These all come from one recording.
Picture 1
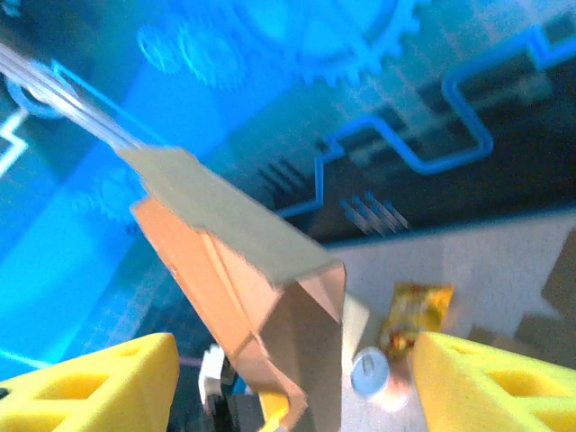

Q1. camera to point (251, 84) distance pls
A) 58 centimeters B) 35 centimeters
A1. A) 58 centimeters

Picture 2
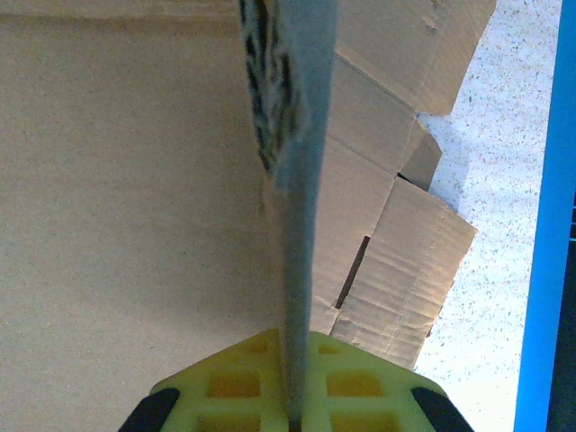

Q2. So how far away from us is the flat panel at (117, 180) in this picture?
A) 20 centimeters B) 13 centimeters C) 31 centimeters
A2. A) 20 centimeters

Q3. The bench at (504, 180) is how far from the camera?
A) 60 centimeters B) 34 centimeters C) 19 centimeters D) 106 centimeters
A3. B) 34 centimeters

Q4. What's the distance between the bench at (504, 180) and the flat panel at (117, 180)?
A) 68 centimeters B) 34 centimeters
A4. B) 34 centimeters

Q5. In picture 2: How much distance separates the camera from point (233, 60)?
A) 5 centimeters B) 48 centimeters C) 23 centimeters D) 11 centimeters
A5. C) 23 centimeters

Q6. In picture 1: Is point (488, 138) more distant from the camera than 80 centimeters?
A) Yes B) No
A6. B) No

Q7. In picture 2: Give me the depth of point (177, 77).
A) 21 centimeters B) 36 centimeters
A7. A) 21 centimeters

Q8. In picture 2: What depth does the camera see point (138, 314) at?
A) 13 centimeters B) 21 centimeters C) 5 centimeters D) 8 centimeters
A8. B) 21 centimeters

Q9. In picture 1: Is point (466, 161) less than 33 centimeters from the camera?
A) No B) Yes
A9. A) No

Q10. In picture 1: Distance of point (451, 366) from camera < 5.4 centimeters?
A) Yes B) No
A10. B) No

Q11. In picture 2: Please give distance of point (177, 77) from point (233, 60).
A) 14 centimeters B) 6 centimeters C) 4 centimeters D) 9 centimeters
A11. C) 4 centimeters

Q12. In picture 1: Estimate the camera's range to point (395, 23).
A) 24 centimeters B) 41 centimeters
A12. B) 41 centimeters

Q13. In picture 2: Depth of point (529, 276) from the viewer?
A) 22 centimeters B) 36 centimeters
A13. B) 36 centimeters

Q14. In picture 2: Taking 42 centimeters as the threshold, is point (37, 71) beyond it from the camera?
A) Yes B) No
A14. B) No

